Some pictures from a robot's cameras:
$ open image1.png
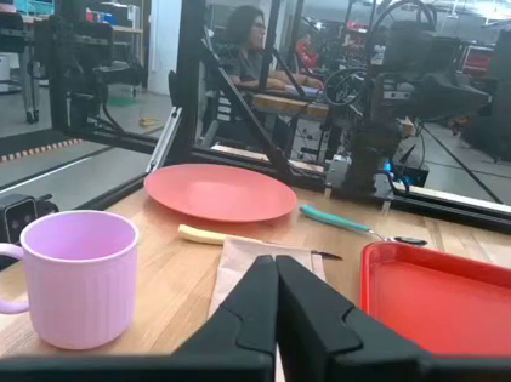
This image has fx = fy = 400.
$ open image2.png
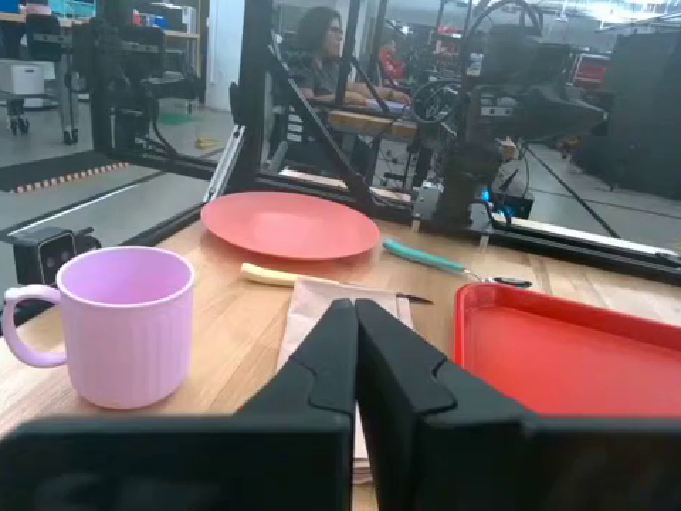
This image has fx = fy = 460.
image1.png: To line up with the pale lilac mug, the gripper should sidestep left.
